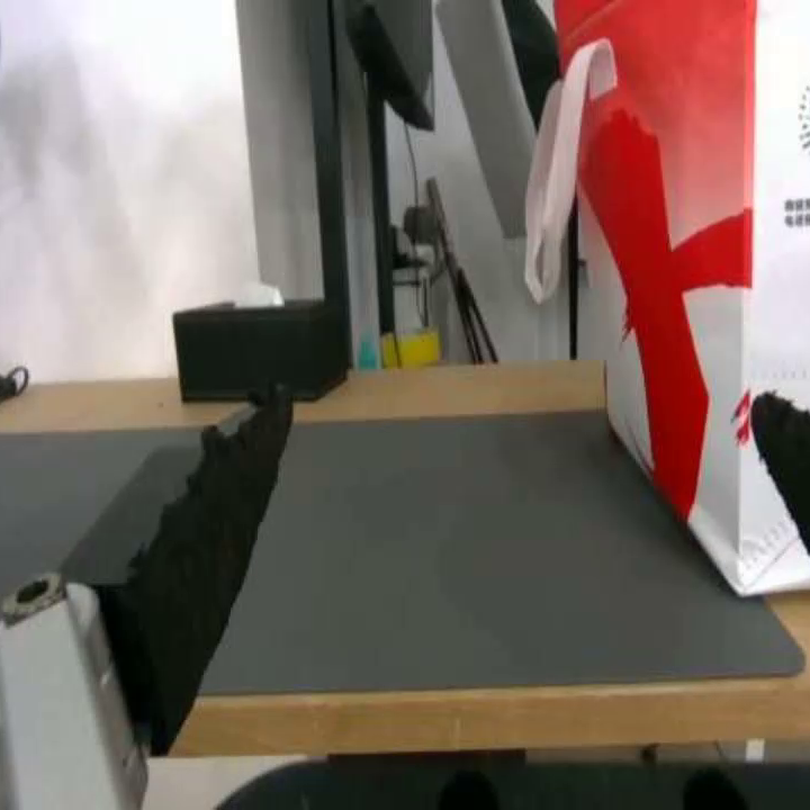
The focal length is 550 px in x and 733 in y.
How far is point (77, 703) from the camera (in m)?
0.060
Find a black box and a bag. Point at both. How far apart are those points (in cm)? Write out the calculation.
Black box: pixel (235, 352), depth ≈ 71.8 cm
Bag: pixel (749, 144), depth ≈ 28.0 cm
Offset in the image plane ≈ 45.7 cm
Depth offset = 71.8 − 28.0 = 43.8 cm
Straight-line distance = √(offset in the image plane² + depth offset²) = √(45.7² + 43.8²) = 63.3 cm
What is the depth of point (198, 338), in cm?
72.0
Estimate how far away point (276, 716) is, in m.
0.259
